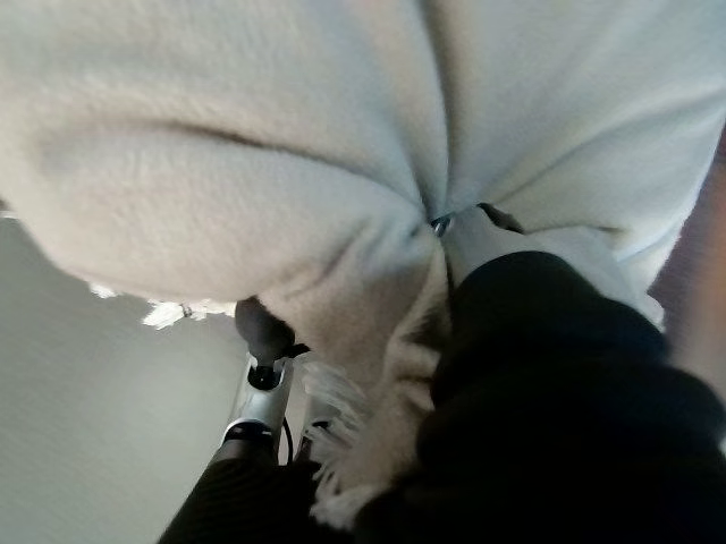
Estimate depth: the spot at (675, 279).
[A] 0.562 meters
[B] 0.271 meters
[A] 0.562 meters

